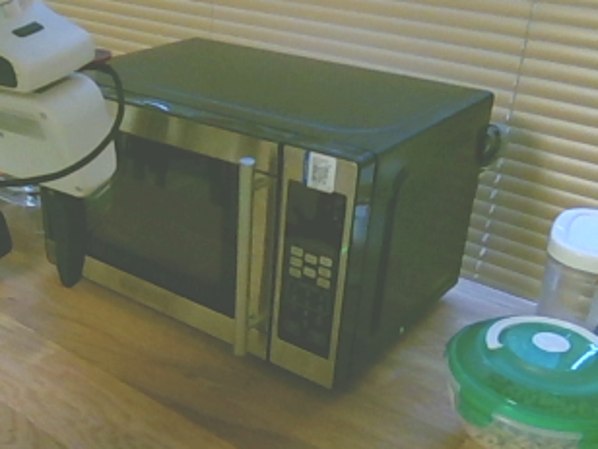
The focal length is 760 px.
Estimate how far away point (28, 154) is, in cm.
54.0
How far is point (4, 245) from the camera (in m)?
0.662
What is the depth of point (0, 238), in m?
0.656
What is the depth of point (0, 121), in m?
0.544
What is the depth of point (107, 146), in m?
0.526
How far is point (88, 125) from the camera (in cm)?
50.8
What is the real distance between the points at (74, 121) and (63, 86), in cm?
2.4
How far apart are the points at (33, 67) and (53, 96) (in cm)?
2.4
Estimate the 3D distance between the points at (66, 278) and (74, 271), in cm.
0.9
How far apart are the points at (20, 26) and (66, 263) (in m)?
0.181
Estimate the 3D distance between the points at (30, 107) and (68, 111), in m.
0.029
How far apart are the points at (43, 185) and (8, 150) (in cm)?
3.5
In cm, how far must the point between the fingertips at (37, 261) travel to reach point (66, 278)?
4.9
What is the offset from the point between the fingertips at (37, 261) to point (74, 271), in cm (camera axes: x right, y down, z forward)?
3.6, 0.9, -3.2
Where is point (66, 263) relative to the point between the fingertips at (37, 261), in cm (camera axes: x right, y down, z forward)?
3.2, 0.4, -4.5
